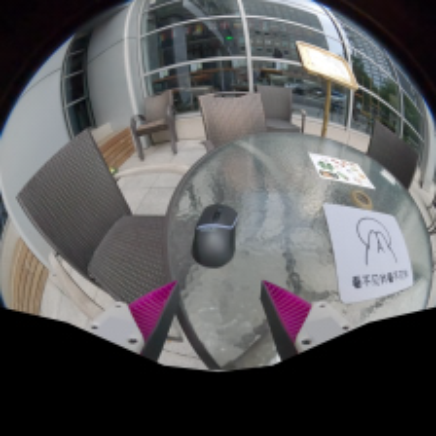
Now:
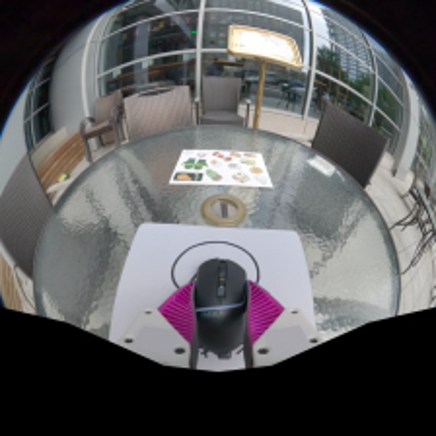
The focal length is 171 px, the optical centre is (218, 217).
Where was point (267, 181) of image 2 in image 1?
[370, 185]
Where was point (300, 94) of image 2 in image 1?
[342, 105]
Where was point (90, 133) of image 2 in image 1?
[142, 130]
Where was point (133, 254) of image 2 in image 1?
[332, 224]
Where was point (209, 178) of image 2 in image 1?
[342, 177]
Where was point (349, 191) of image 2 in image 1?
[405, 196]
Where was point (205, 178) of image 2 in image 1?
[340, 177]
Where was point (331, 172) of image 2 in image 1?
[394, 182]
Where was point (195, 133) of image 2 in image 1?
[304, 139]
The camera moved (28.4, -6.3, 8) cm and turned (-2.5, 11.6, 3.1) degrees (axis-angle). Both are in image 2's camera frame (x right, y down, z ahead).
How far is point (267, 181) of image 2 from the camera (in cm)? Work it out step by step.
Match in image 1: (370, 185)
Lens distortion: too large to triangulate
Depth ≈ 35.9 cm
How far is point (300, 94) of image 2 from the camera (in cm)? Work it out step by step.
Match in image 1: (342, 105)
Lens distortion: too large to triangulate
Depth ≈ 205.4 cm
